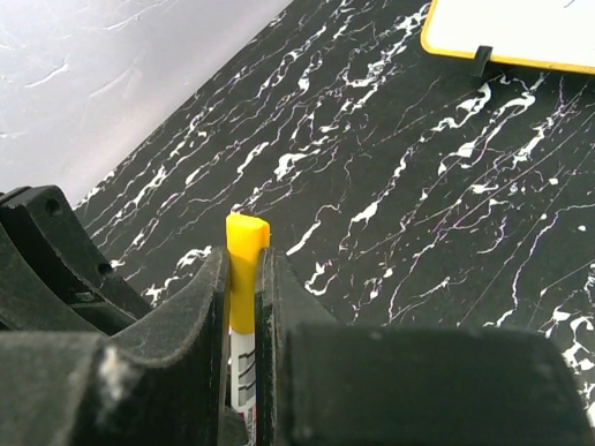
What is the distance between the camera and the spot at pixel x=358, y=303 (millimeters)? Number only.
378
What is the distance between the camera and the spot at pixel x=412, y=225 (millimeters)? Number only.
402
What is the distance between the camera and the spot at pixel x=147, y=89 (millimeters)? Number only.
658
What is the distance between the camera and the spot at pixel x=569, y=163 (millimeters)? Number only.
381
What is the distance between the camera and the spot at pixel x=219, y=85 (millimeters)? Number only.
664
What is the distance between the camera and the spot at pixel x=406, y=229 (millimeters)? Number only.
402
